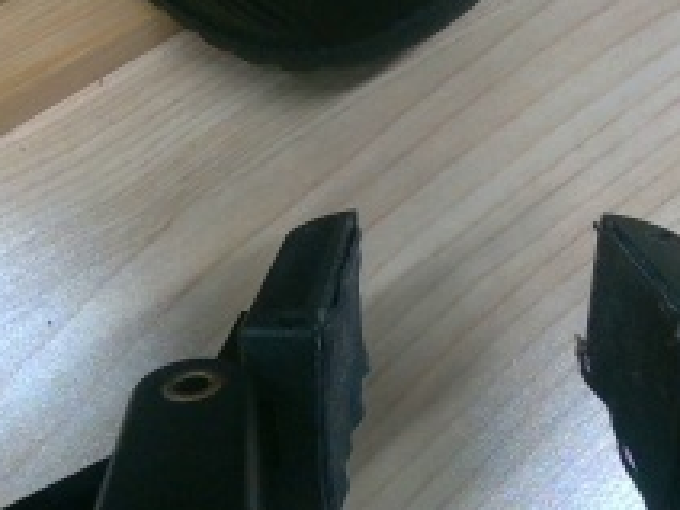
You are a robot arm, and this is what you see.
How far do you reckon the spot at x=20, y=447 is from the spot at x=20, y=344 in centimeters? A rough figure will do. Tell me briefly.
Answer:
Just about 2 cm.
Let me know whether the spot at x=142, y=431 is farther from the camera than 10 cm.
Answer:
nope
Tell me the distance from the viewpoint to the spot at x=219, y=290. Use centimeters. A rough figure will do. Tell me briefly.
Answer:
Roughly 15 cm from the viewpoint.
